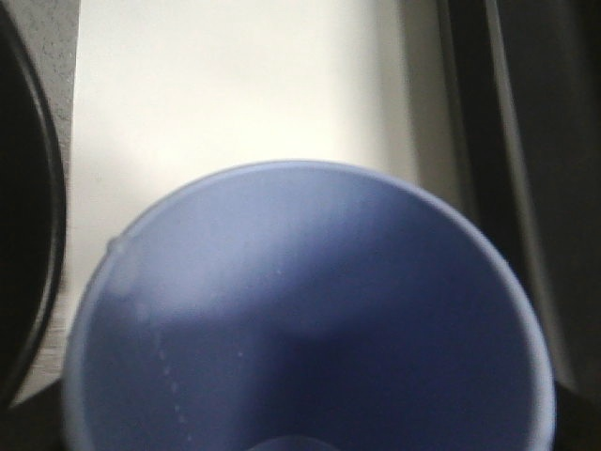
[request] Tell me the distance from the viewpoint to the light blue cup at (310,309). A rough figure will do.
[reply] It's 13 centimeters away.
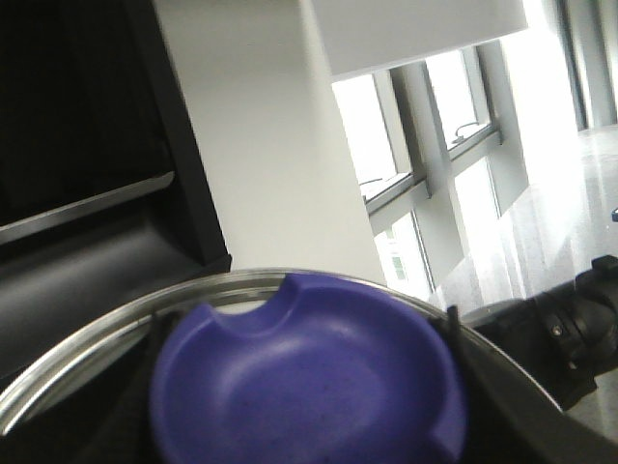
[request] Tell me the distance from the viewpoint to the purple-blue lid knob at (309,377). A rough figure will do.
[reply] It's 9 centimeters away.
